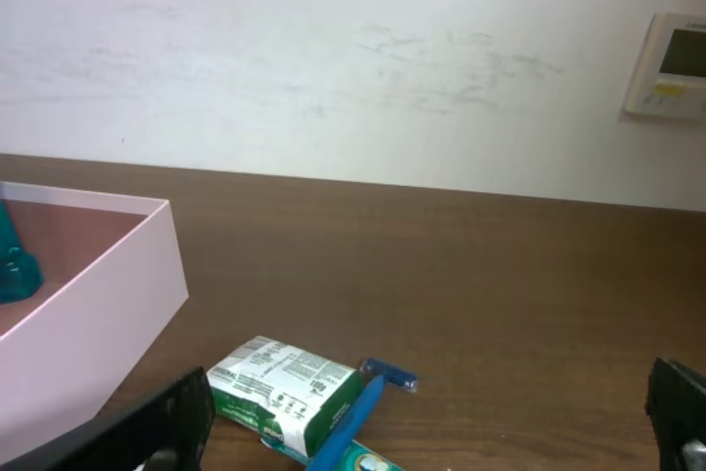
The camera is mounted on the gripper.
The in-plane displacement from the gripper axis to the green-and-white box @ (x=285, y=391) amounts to 7.6 centimetres left and 11.6 centimetres down.
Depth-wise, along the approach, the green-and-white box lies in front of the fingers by 11.5 centimetres.
